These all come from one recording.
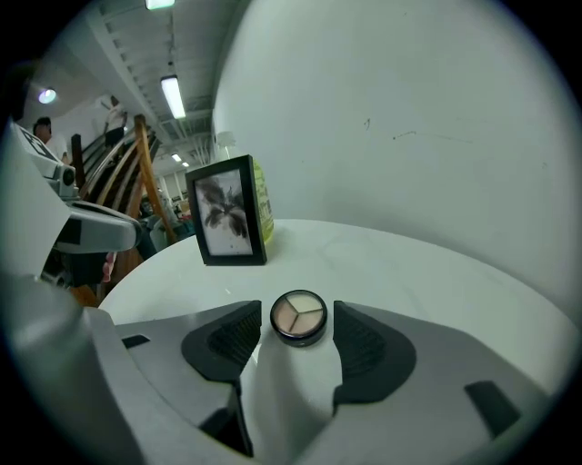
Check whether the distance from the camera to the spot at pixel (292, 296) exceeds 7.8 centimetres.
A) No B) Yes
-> B)
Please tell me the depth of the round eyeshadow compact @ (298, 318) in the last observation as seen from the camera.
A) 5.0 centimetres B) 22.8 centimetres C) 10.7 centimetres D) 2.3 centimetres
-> C)
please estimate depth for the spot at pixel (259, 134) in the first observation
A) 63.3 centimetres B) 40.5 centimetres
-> A)
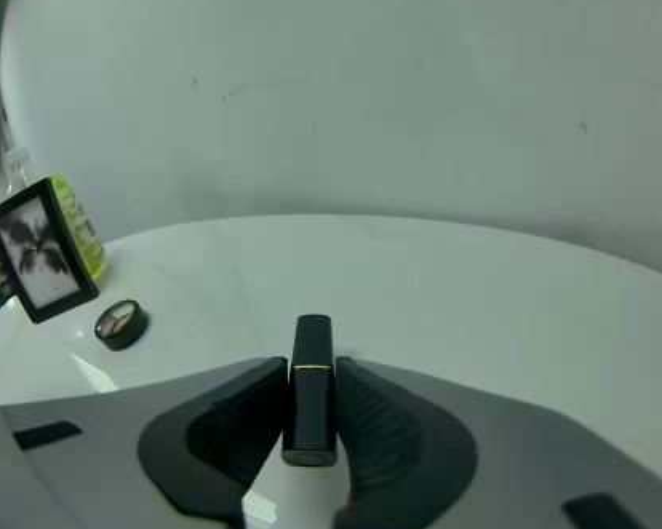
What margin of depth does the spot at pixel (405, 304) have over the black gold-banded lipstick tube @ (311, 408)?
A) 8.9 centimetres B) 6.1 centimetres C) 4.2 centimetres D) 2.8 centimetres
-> A)
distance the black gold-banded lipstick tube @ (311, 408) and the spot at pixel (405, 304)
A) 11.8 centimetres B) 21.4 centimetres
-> A)
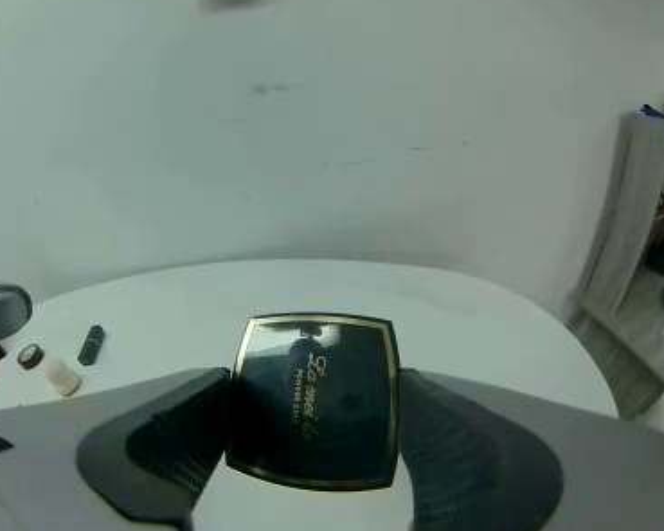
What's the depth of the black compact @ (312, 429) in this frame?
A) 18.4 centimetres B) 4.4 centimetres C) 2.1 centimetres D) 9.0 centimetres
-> D)
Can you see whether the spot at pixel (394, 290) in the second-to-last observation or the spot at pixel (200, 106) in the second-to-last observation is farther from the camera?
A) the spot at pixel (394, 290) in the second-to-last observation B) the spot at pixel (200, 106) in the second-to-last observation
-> B)
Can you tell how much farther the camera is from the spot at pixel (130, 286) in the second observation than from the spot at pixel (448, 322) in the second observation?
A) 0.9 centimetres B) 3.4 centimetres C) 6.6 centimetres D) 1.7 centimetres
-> C)
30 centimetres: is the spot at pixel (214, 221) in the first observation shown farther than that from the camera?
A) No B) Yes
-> A)
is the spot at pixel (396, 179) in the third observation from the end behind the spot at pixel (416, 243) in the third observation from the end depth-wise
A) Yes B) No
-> A)
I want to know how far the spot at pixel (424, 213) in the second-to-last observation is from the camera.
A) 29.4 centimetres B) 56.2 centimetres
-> A)
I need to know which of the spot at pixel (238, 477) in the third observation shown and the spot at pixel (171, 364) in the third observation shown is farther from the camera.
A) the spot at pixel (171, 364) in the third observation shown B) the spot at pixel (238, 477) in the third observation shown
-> A)
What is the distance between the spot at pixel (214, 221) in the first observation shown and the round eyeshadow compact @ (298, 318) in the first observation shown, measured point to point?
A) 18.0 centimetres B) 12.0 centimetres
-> A)
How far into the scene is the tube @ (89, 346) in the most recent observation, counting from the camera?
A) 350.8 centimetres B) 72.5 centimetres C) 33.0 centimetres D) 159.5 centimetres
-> C)
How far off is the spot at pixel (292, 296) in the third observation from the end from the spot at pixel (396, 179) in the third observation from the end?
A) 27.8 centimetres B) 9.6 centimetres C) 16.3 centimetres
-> A)
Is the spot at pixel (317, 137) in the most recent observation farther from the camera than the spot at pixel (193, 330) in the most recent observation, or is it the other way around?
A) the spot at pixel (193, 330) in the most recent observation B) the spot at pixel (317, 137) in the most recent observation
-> B)
